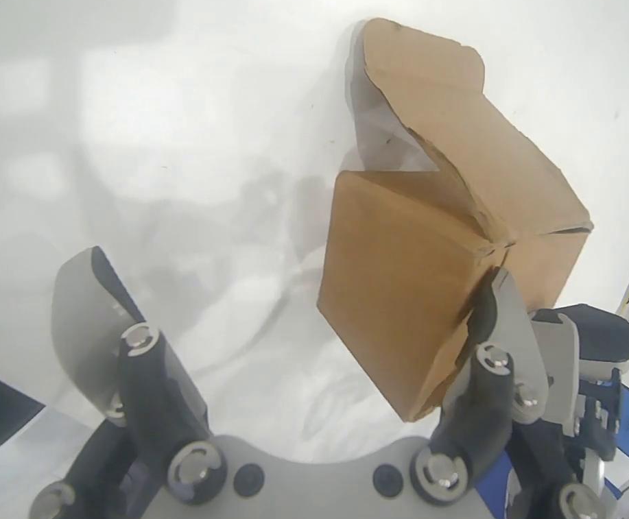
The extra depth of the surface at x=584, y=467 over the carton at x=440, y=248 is 3.4cm.
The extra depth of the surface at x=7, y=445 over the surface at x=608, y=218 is 11.9cm.
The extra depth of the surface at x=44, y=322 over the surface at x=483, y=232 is 2.4cm.
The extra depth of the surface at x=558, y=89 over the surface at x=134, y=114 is 9.0cm.
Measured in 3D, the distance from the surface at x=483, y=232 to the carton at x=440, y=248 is 1.4cm.
